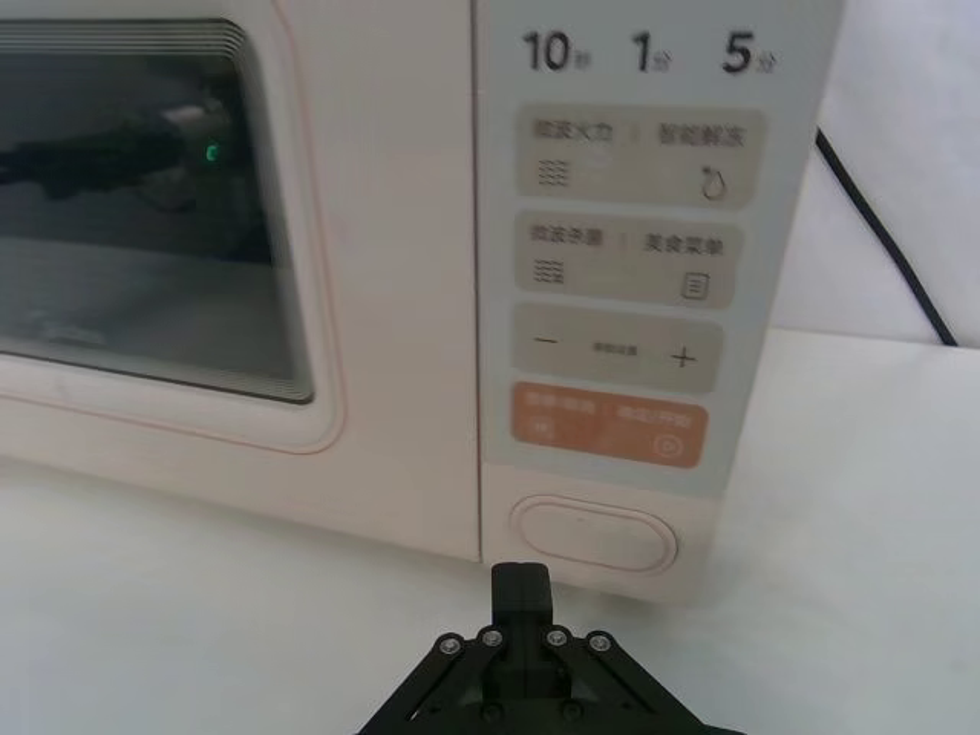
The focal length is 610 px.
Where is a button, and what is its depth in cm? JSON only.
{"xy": [567, 529], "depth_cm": 21.3}
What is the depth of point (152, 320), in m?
0.228
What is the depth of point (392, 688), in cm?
20.8
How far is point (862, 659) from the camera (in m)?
0.217
